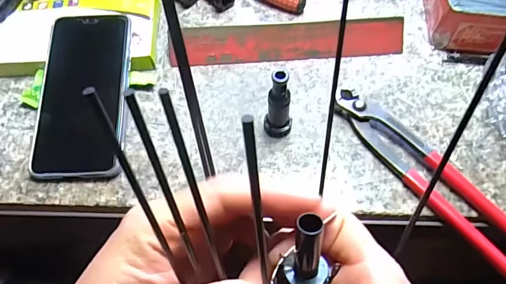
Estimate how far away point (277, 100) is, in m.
0.315
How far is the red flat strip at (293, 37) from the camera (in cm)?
38.6
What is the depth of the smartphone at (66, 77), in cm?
34.7
